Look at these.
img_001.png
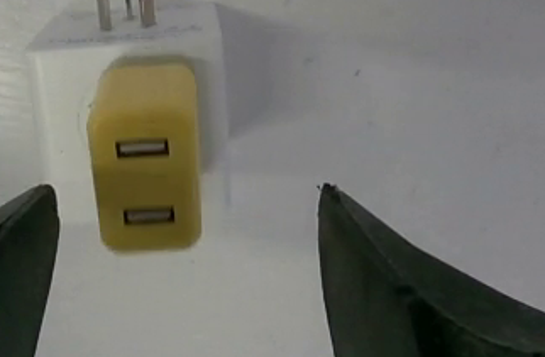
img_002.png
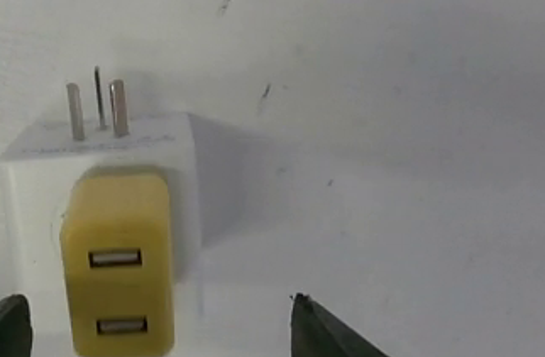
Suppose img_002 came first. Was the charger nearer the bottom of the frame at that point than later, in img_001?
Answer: yes
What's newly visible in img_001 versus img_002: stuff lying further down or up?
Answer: down
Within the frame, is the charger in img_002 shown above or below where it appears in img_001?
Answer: below
